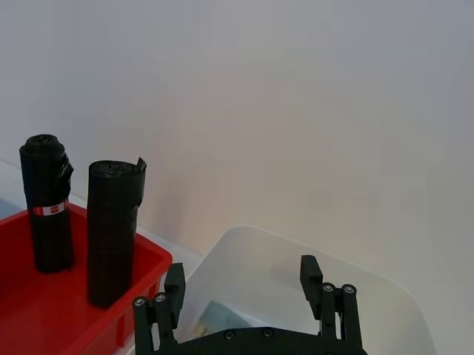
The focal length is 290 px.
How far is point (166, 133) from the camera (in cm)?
38.6
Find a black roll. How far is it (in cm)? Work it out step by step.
Location: (115, 181)
Opposite edges: (88, 231), (135, 233)
Apparent size = √((135 − 88)² + (233 − 231)²) = 47 px
True size ≈ 4.4 cm
Distance = focal length × true size / apparent size = 290 × 4.4 / 47 = 27.1 cm
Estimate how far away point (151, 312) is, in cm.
13.7
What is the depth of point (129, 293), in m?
0.260
